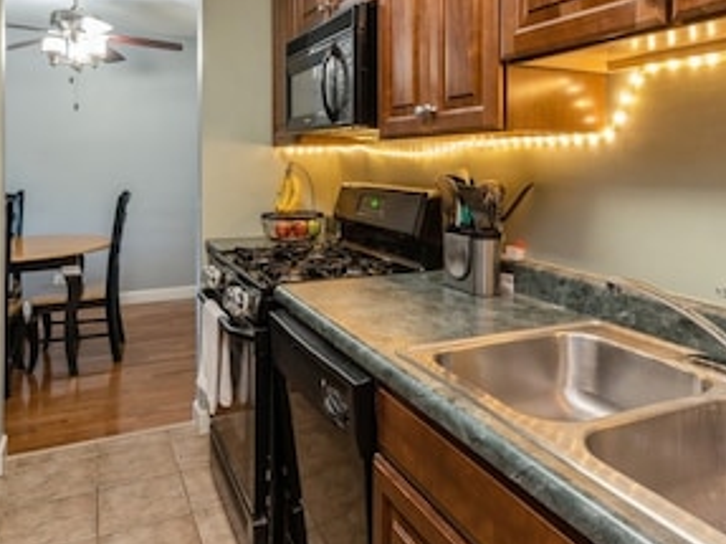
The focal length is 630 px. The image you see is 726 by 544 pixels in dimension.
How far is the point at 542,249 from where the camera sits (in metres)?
1.81

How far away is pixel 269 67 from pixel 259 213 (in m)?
0.73

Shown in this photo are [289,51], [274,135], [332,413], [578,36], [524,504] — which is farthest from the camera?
[274,135]

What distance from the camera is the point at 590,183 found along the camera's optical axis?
162 centimetres

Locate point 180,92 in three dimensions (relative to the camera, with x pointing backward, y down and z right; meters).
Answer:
(-5.52, -1.66, -1.65)

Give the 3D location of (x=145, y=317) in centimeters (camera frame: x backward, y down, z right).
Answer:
(-514, 31, -172)

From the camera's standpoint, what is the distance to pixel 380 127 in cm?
194

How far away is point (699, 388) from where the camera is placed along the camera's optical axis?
1226 millimetres

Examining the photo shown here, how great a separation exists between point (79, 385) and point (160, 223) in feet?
7.24

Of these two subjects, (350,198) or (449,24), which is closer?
(449,24)

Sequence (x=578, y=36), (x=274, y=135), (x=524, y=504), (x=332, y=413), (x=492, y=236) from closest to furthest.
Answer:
(x=524, y=504), (x=578, y=36), (x=332, y=413), (x=492, y=236), (x=274, y=135)

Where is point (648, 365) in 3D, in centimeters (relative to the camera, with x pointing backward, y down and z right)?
(-134, 18, 59)

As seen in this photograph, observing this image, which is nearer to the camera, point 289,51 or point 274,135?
point 289,51

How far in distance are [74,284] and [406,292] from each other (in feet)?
8.91

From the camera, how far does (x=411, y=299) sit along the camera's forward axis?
1.75 m

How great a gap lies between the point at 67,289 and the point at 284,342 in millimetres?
2682

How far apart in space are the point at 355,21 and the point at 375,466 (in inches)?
51.3

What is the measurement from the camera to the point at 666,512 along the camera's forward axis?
773 millimetres

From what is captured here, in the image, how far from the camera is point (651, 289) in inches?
55.7

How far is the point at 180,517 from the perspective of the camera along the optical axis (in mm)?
2491

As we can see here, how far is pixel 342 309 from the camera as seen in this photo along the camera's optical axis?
1.64 metres

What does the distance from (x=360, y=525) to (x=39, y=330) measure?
11.1 ft

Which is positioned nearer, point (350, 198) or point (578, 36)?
point (578, 36)
